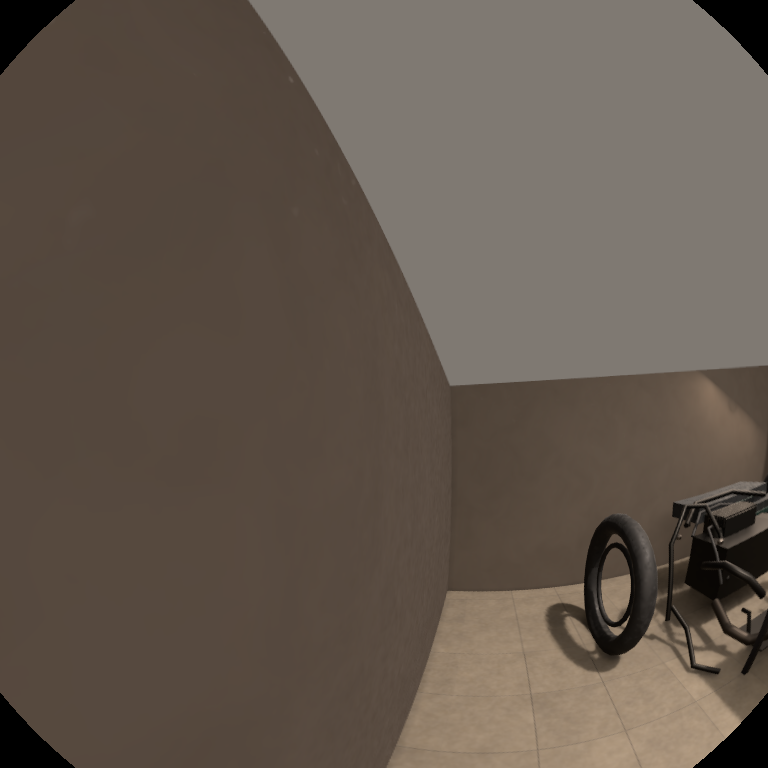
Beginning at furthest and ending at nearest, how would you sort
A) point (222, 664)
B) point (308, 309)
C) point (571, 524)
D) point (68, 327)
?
point (571, 524) → point (308, 309) → point (222, 664) → point (68, 327)

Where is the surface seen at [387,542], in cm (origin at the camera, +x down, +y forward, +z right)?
(50.7, 85.8, 1.1)

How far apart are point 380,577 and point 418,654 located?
1.237 meters

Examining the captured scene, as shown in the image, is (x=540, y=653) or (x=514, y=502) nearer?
(x=540, y=653)

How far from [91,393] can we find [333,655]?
2.167 feet

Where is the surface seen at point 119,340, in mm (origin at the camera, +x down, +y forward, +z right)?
(-37, 181, -227)

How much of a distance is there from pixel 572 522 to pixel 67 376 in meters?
3.955

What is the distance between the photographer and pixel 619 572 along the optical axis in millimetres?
2348

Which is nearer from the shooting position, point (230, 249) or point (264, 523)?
point (230, 249)

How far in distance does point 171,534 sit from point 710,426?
517.3 cm

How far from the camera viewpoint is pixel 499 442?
3.253 meters

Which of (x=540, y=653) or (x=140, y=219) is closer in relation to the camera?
(x=140, y=219)

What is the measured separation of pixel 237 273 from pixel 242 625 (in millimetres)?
457

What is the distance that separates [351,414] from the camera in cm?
66.5

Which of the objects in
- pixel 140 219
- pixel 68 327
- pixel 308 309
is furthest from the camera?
pixel 308 309

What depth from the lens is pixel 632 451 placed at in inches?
105.50

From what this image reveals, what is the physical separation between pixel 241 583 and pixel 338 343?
0.482 metres

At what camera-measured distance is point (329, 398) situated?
1.862 ft

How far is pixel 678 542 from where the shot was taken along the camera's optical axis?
211.0 cm

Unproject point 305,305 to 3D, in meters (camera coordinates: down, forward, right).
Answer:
(-0.137, 0.495, -0.137)

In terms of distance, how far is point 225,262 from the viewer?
1.011 ft

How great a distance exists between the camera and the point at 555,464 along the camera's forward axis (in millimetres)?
2985

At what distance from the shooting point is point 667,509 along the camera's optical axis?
231.0 centimetres
